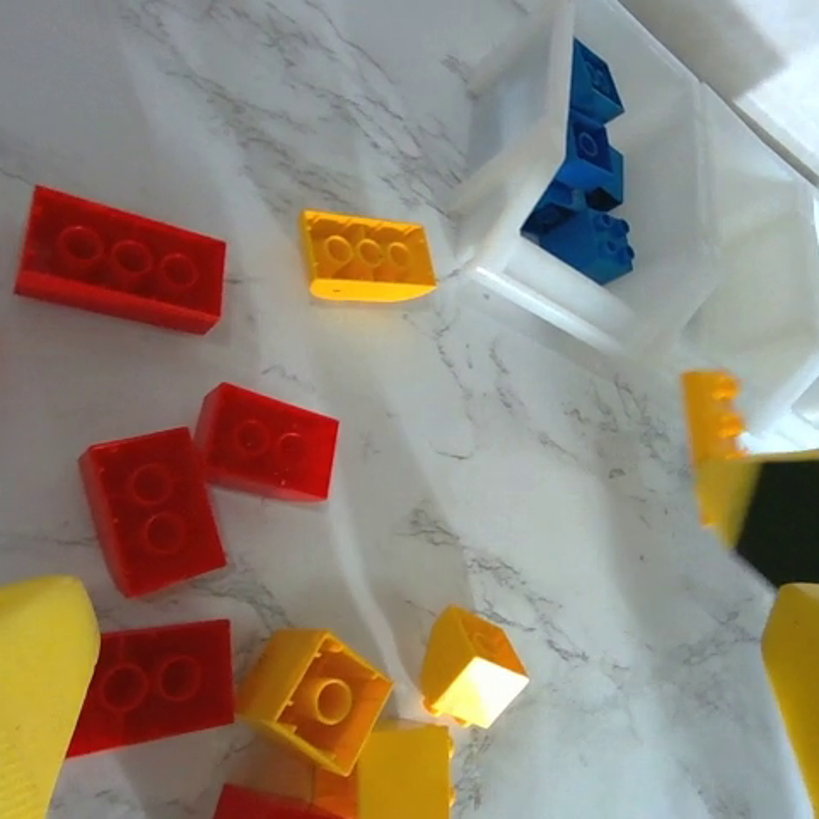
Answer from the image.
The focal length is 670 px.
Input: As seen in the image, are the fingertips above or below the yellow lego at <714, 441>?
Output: below
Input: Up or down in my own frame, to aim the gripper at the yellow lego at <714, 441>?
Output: down
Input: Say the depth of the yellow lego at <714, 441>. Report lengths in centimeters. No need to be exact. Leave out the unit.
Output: 27
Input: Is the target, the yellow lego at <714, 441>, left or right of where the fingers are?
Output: right
